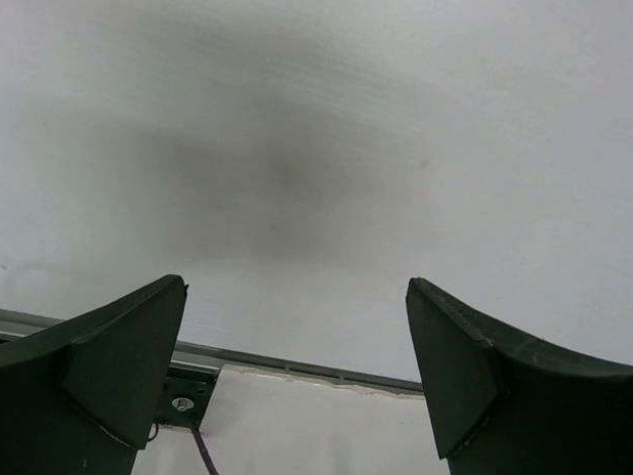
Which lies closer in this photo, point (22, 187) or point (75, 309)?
point (22, 187)

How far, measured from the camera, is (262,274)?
28.0cm

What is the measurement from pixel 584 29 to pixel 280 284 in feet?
0.73

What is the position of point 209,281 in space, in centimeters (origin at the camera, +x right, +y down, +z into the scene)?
(-7.5, 3.1, 28.1)

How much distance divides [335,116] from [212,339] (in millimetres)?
205

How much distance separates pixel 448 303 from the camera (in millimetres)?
113

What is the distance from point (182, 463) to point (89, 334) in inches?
17.20

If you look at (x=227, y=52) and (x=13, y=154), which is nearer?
(x=227, y=52)

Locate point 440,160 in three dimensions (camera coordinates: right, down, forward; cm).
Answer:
(7.1, -4.4, 23.0)

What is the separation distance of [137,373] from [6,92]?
0.17 m

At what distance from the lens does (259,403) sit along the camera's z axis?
37.4 cm

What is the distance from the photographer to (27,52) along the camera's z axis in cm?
18.5

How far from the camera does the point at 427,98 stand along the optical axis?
20.8 cm

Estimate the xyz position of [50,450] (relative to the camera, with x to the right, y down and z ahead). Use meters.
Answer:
(-0.051, 0.041, 0.075)

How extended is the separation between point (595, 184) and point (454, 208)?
8.5 cm

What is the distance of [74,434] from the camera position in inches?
3.22

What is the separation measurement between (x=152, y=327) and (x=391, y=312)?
220 mm

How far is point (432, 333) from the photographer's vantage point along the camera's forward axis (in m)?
0.12

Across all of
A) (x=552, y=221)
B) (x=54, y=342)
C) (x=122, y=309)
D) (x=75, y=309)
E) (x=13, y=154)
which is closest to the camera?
(x=54, y=342)

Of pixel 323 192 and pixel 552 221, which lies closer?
pixel 323 192

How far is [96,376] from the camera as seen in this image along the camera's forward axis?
0.297 feet

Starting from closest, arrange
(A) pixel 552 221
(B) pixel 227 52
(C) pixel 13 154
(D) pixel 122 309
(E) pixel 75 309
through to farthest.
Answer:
(D) pixel 122 309
(B) pixel 227 52
(C) pixel 13 154
(A) pixel 552 221
(E) pixel 75 309

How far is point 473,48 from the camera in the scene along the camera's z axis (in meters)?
0.19
